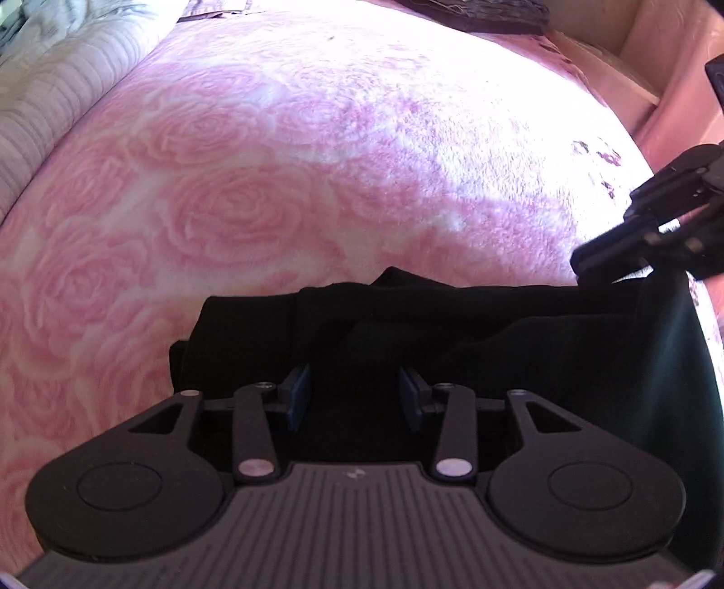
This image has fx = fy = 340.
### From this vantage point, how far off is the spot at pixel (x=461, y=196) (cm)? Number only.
24.9

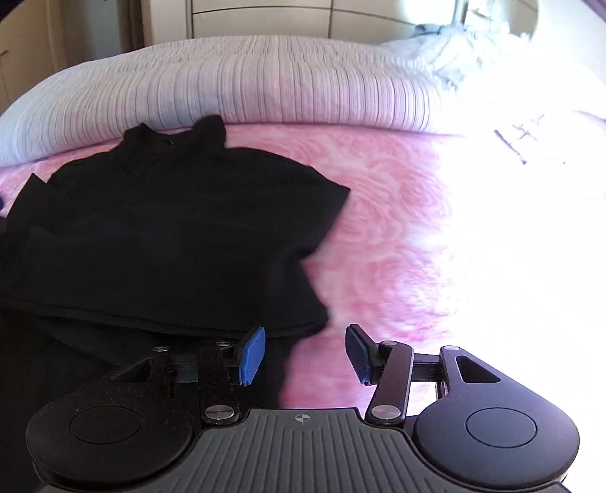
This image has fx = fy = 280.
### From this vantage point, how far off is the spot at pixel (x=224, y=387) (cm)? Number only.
6.9

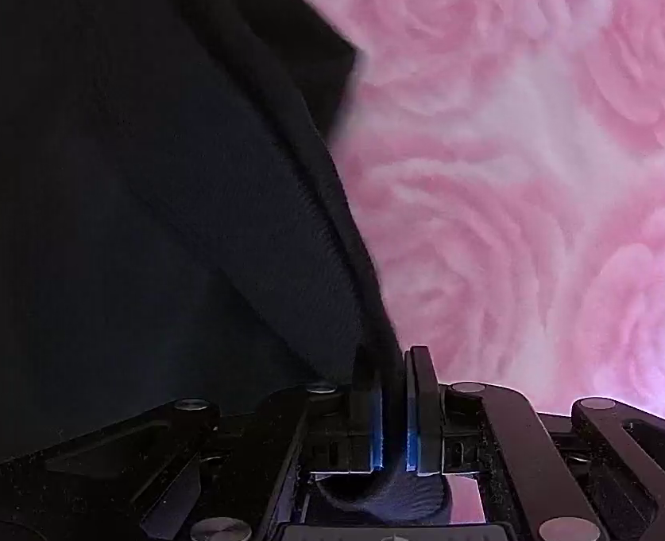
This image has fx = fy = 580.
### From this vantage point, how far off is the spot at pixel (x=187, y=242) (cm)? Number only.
22.9

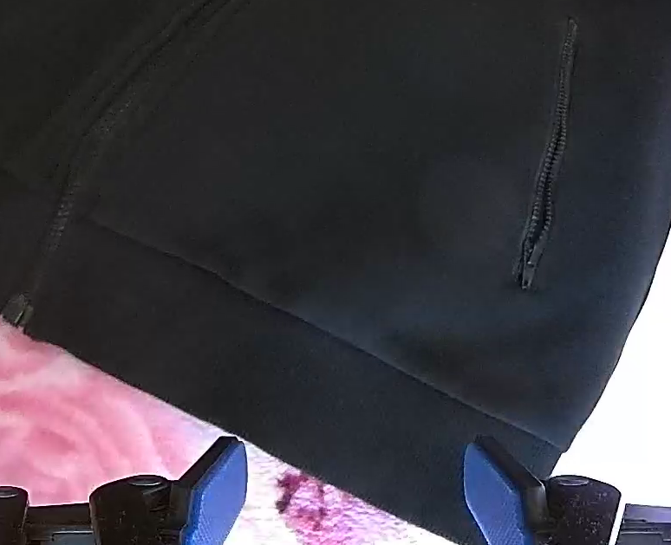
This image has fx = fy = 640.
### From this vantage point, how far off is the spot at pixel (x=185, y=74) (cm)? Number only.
26.6

